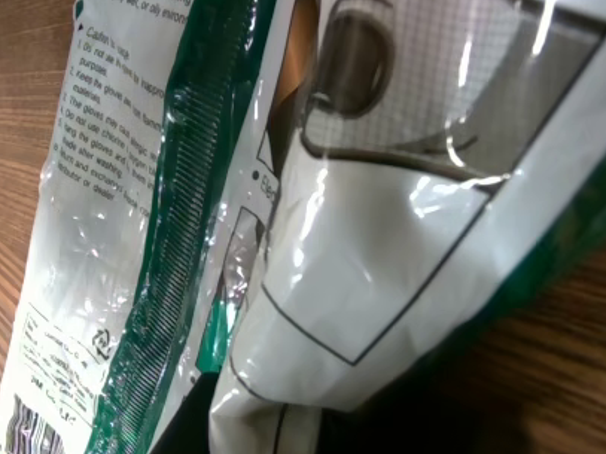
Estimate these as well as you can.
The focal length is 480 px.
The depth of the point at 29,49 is 0.162 metres.
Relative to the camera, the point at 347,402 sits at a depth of 0.070 metres.
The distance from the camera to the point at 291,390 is 0.068 metres.
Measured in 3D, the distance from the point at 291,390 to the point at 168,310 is 0.054 metres.
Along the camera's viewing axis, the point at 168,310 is 0.112 metres out.
